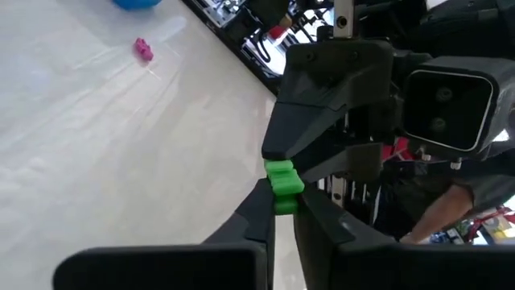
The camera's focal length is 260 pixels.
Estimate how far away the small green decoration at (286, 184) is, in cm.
9.2
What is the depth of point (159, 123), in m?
0.329
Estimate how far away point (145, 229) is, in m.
0.232
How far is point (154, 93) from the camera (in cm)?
35.6
